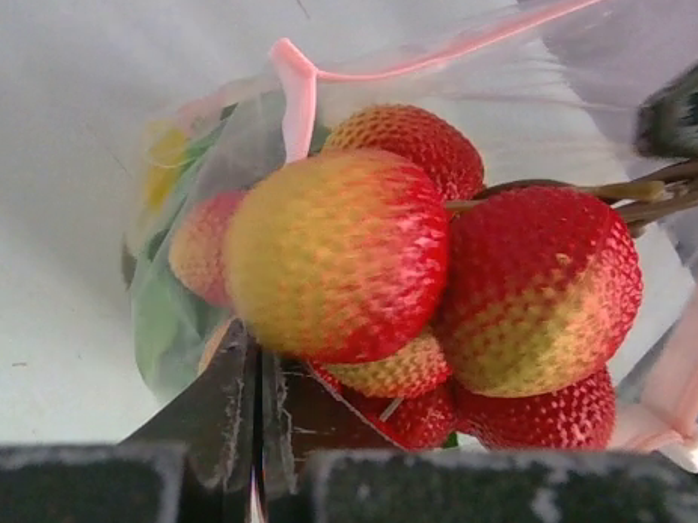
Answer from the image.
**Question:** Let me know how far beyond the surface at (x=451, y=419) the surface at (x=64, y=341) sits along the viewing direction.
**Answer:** Roughly 198 mm.

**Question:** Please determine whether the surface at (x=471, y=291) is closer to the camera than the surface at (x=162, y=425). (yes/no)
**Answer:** no

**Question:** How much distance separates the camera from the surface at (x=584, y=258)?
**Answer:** That's 113 mm.

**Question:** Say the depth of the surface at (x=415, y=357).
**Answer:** Its depth is about 119 mm.

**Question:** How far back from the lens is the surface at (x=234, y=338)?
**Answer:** Estimated at 126 mm.

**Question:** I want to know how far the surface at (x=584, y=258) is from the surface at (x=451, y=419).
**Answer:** It comes to 46 mm.

